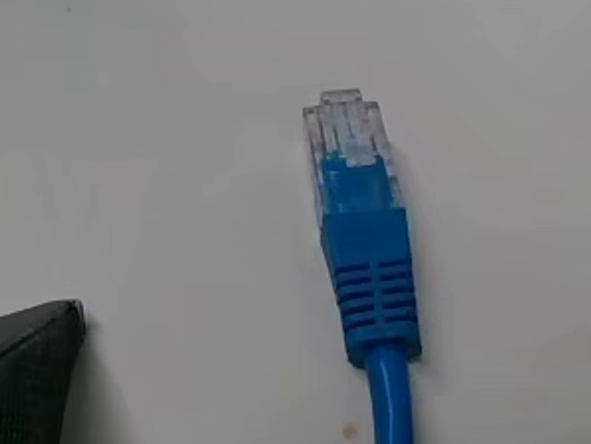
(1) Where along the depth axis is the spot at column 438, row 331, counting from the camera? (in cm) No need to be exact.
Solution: 10 cm.
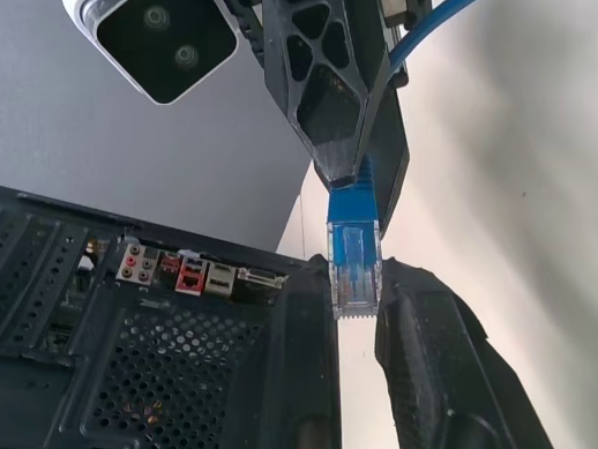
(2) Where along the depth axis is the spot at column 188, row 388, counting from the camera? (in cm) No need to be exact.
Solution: 29 cm.
